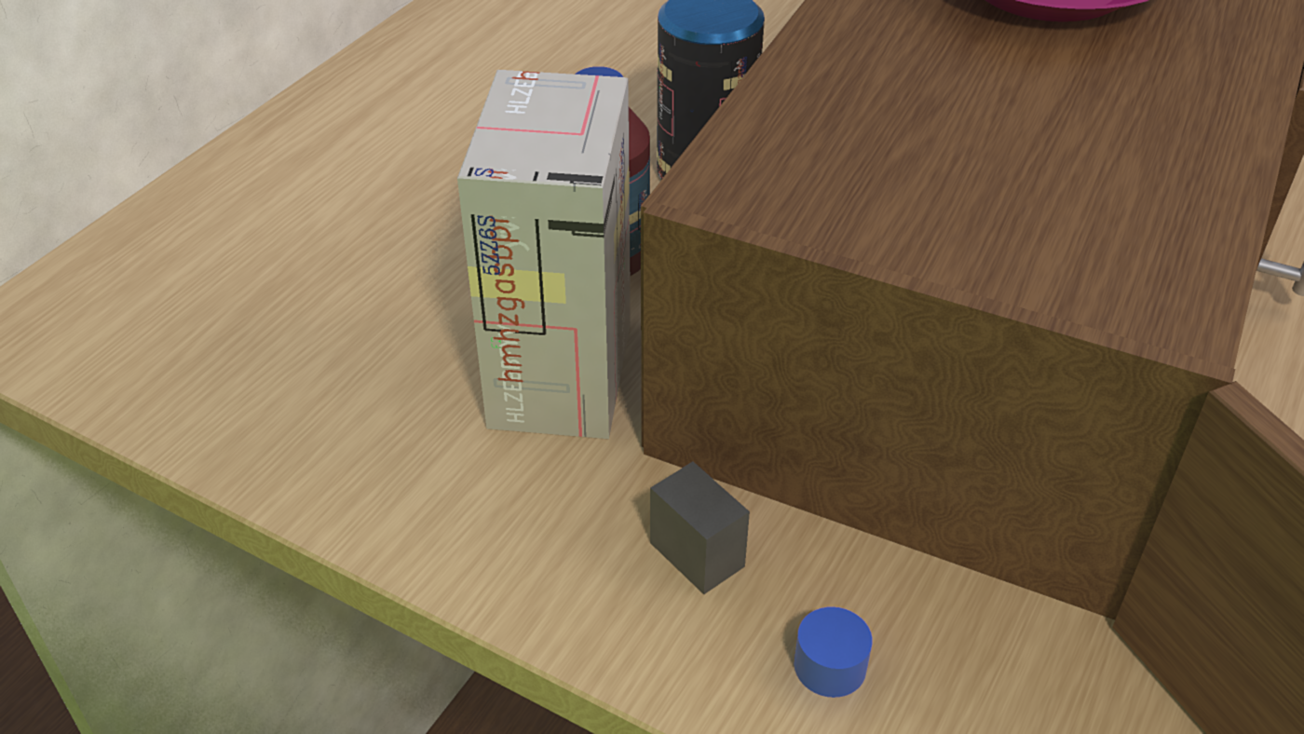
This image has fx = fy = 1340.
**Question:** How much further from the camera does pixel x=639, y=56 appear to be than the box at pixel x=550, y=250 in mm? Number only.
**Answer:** 378

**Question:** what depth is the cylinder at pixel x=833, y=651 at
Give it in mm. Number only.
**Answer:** 602

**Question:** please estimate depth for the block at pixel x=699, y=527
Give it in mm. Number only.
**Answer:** 629

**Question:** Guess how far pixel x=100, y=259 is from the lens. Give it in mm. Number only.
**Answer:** 838

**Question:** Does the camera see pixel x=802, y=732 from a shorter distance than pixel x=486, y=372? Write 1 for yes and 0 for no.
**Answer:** 1

